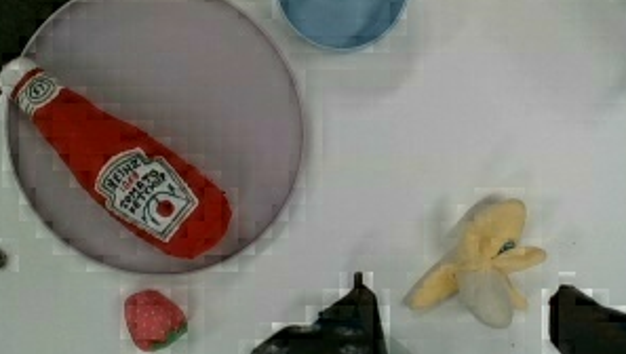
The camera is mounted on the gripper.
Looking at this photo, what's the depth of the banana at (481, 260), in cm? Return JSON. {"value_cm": 55.7}
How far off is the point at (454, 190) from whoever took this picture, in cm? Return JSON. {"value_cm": 57.6}
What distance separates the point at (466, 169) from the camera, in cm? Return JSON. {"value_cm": 57.7}
